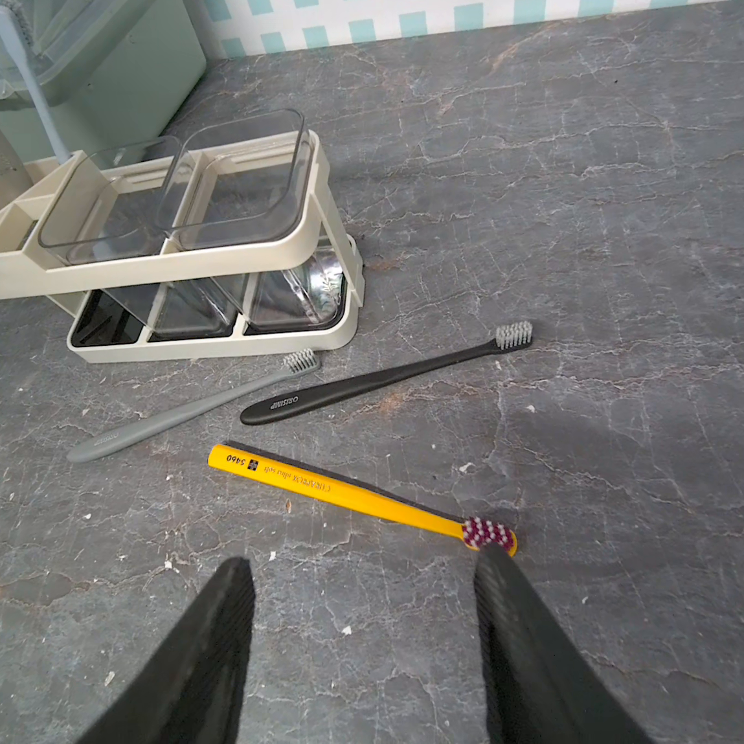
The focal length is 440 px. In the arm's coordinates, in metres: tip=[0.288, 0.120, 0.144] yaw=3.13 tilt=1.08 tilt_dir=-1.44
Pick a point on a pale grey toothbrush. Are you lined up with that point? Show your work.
Pale grey toothbrush: pixel (109, 443)
Where the gripper would land if lowered straight down: (429, 627)
Gap right in the picture ≈ -0.207 m
Gap up in the picture ≈ 0.101 m
Picture right, in the arm's axes = (cos(yaw), sin(yaw)) = (cos(3.13), sin(3.13)) = (-1.000, 0.012)
Picture up, in the arm's axes = (-sin(yaw), cos(yaw)) = (-0.012, -1.000)
Move = gap right × picture right + gap up × picture up = -0.207 × (-1.000, 0.012) + 0.101 × (-0.012, -1.000) = (0.206, -0.103) m
Goal = tip + move = (0.288, 0.120) + (0.206, -0.103) = (0.494, 0.017) m
Distance to move = √(0.206² + (-0.103)²) = 0.230 m
Lined up (within 0.02 m)? 0.230 ≥ 0.02, so no
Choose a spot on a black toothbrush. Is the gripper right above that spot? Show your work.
Black toothbrush: pixel (515, 335)
Where the gripper would land if lowered straight down: (429, 627)
Gap right in the picture ≈ 0.063 m
Gap up in the picture ≈ 0.135 m
Picture right, in the arm's axes = (cos(yaw), sin(yaw)) = (cos(3.13), sin(3.13)) = (-1.000, 0.012)
Picture up, in the arm's axes = (-sin(yaw), cos(yaw)) = (-0.012, -1.000)
Move = gap right × picture right + gap up × picture up = 0.063 × (-1.000, 0.012) + 0.135 × (-0.012, -1.000) = (-0.065, -0.134) m
Goal = tip + move = (0.288, 0.120) + (-0.065, -0.134) = (0.223, -0.014) m
Distance to move = √((-0.065)² + (-0.134)²) = 0.149 m
Lined up (within 0.02 m)? 0.149 ≥ 0.02, so no
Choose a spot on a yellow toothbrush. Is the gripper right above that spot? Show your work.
Yellow toothbrush: pixel (256, 467)
Where the gripper would land if lowered straight down: (429, 627)
Gap right in the picture ≈ -0.095 m
Gap up in the picture ≈ 0.076 m
Picture right, in the arm's axes = (cos(yaw), sin(yaw)) = (cos(3.13), sin(3.13)) = (-1.000, 0.012)
Picture up, in the arm's axes = (-sin(yaw), cos(yaw)) = (-0.012, -1.000)
Move = gap right × picture right + gap up × picture up = -0.095 × (-1.000, 0.012) + 0.076 × (-0.012, -1.000) = (0.094, -0.077) m
Goal = tip + move = (0.288, 0.120) + (0.094, -0.077) = (0.382, 0.043) m
Distance to move = √(0.094² + (-0.077)²) = 0.122 m
Lined up (within 0.02 m)? 0.122 ≥ 0.02, so no
